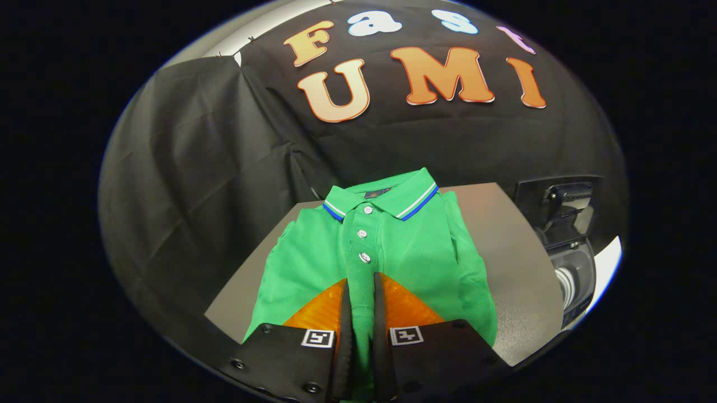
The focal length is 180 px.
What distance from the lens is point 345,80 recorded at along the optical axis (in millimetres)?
597

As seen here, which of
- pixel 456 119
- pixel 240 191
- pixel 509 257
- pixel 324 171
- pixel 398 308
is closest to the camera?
pixel 398 308

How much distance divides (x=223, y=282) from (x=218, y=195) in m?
0.42

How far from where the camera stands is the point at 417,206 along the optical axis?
203mm

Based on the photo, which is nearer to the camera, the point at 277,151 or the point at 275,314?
the point at 275,314

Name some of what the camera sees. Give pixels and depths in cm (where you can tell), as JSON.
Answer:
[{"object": "bright green polo shirt", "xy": [414, 245]}, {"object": "table", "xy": [507, 252], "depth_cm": 15.3}]

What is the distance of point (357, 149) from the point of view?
2.704 ft

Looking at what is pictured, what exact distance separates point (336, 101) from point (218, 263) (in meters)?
0.94

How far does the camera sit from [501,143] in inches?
22.79

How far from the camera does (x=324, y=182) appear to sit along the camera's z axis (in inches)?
40.03

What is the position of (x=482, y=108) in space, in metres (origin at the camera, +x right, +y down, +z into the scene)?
(0.486, -0.470, 0.513)

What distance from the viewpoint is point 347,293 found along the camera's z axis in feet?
0.37

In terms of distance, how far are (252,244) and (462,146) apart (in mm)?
1056

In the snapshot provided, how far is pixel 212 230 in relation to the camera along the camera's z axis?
54.5 cm

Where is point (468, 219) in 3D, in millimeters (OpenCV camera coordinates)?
(143, 16, 220)

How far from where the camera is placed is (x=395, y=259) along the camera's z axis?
0.16 meters

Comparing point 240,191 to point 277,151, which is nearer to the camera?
point 240,191

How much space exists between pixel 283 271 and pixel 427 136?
2.493 ft
